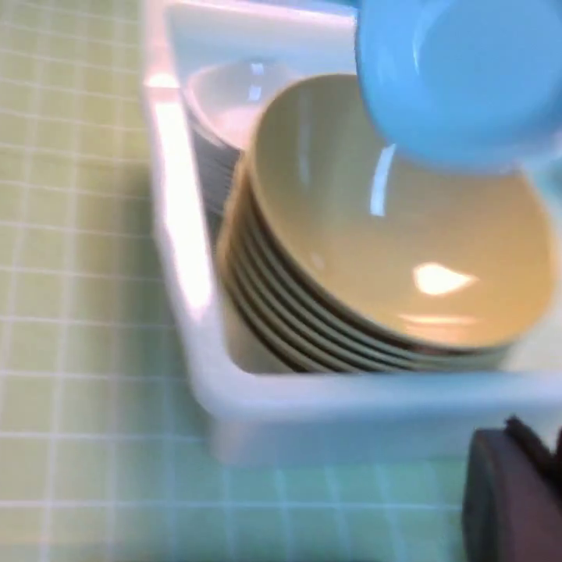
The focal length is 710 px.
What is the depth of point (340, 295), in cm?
40.7
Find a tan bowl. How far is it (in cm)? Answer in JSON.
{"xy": [423, 247], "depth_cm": 51.5}
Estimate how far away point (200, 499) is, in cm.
48.6
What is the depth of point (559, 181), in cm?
82.6
